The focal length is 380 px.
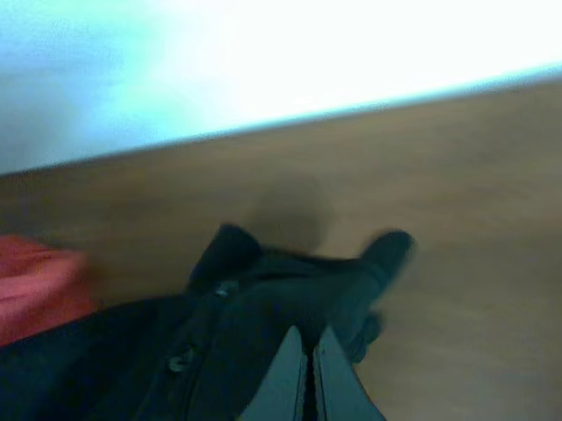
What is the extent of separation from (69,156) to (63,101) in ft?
0.30

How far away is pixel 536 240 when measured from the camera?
0.970 feet

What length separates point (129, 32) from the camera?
269 millimetres

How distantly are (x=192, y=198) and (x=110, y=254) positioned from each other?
9.2cm

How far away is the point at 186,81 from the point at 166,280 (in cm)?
17.3

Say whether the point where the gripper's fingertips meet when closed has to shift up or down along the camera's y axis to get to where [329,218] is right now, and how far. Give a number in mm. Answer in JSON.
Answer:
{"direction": "up", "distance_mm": 27}

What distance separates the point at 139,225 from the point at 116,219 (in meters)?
0.03

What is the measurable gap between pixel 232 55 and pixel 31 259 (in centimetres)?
25.7

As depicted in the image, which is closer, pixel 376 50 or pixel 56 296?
pixel 376 50

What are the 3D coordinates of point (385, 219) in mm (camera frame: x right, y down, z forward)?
(92, 8, 328)

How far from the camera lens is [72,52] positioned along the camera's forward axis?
282 mm

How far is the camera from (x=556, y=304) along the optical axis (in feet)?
0.91

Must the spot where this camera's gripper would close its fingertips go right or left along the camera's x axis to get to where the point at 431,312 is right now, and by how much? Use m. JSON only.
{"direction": "right", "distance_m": 0.113}

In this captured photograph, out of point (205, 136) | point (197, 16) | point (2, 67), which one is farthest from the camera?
point (205, 136)

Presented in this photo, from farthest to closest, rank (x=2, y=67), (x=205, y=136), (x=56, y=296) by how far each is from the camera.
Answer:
(x=205, y=136) > (x=56, y=296) > (x=2, y=67)

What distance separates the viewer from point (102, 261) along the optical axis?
37.0cm

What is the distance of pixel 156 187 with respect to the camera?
1.265ft

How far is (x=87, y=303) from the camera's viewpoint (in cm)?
35.8

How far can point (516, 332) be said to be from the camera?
0.28 meters

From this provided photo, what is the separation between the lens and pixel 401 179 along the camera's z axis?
33.7 cm

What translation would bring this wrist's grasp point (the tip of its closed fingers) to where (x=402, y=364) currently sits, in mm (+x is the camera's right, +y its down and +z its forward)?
(86, 86, 192)

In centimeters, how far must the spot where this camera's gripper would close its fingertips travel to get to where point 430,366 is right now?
23.2

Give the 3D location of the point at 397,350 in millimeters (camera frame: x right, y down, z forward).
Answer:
(92, 110, 291)

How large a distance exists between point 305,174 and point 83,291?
23.0 cm

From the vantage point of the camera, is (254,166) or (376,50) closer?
(376,50)

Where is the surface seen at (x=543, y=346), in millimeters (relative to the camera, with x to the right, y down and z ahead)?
(200, 104, 270)

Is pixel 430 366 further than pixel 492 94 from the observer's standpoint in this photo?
No
